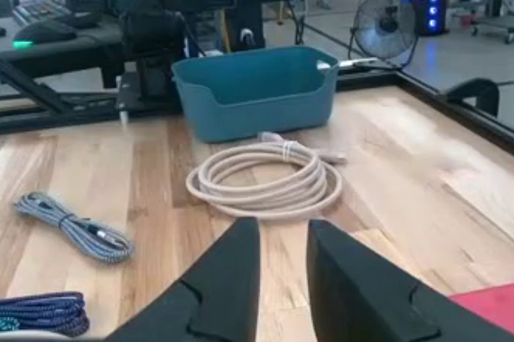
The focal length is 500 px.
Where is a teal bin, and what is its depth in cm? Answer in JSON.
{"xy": [285, 98], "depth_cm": 60.4}
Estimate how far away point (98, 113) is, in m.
0.722
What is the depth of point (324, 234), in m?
0.096
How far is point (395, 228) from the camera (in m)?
0.417
